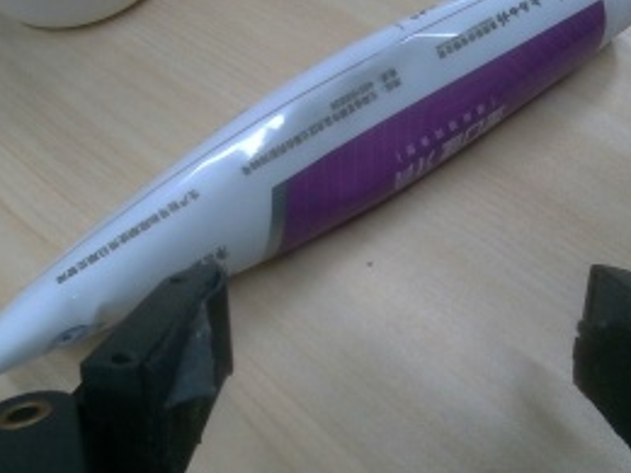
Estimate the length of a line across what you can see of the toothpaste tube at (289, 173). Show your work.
True size: about 3.3 cm
Endpoints: (251, 110), (324, 231)
Size in pixels = sqrt((324 - 251)^2 + (231 - 110)^2) = 141 px
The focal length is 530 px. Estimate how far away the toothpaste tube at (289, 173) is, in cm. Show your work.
Depth = focal length * true size / size in pixels = 530 * 3.3 / 141 = 12.4 cm
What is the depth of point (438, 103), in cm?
13.2
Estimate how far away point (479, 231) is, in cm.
14.1
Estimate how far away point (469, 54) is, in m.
0.13
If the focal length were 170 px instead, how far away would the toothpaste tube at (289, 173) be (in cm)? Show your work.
Depth = focal length * true size / size in pixels = 170 * 3.3 / 141 = 4.0 cm
